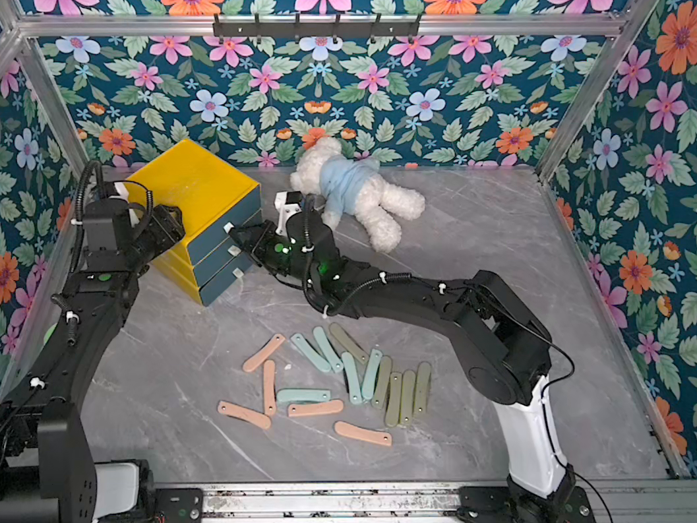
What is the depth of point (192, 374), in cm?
90.3
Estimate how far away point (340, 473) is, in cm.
79.5
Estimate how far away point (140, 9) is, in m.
0.930
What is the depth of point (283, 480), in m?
0.792
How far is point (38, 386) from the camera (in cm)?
45.9
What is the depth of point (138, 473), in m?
0.659
